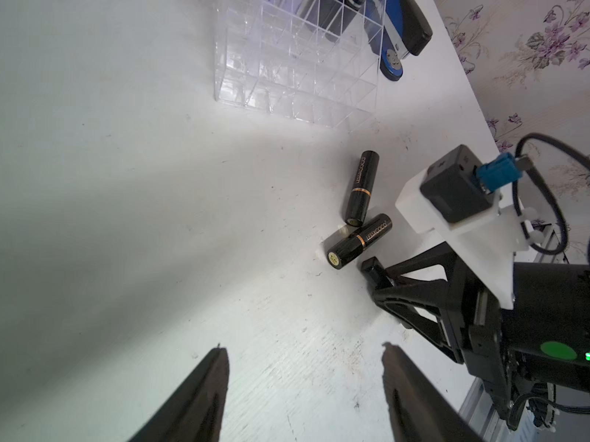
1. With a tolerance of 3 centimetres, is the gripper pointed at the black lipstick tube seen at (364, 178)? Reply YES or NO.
NO
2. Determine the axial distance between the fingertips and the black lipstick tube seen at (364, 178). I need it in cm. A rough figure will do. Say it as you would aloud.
eighteen centimetres
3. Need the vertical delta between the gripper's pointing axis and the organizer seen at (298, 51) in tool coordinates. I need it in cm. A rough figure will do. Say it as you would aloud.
up by twelve centimetres
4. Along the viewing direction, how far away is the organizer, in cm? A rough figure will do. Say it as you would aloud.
twenty-six centimetres
